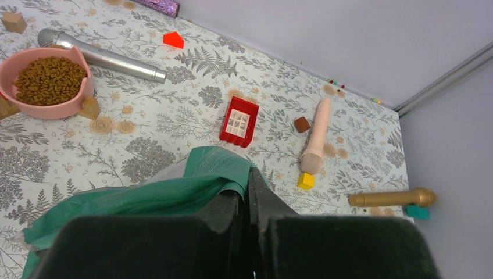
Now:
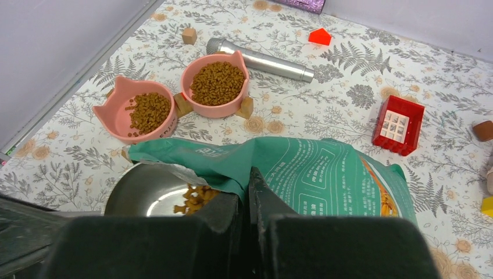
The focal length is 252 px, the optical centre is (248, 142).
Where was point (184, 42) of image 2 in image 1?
[7, 29]
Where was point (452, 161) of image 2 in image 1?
[280, 149]
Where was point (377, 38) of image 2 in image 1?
[226, 46]
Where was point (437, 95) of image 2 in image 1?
[271, 97]
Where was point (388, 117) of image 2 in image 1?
[233, 115]
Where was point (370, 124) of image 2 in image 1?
[217, 121]
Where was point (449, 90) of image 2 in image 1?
[280, 93]
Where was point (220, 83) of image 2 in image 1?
[55, 81]
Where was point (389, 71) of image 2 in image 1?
[235, 75]
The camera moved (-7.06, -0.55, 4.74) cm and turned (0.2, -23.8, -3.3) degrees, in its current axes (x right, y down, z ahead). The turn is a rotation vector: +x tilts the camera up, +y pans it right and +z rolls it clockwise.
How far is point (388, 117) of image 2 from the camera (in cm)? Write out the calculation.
Same point in image 1: (233, 115)
Lens distortion: small
Without the rotation = (233, 115) rotated by (-0.2, 23.8, 3.3) degrees = (343, 116)
Parallax in x = 343 - 388 = -45 px
Pixels from centre = 343 - 248 = 95 px
Depth = (focal length × move right - pixels from centre × move ahead) / parallax = (252 × (-7.06) - 95 × 4.74) / (-45) = (-1779.12 - 450.3) / (-45) = -2229.42 / (-45) = 49.5 cm
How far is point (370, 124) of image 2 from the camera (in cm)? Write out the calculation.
Same point in image 1: (217, 121)
Lens distortion: small
Without the rotation = (217, 121) rotated by (-0.2, 23.8, 3.3) degrees = (325, 122)
Parallax in x = 325 - 370 = -45 px
Pixels from centre = 325 - 248 = 77 px
Depth = (focal length × move right - pixels from centre × move ahead) / parallax = (252 × (-7.06) - 77 × 4.74) / (-45) = (-1779.12 - 364.98) / (-45) = -2144.1 / (-45) = 47.6 cm
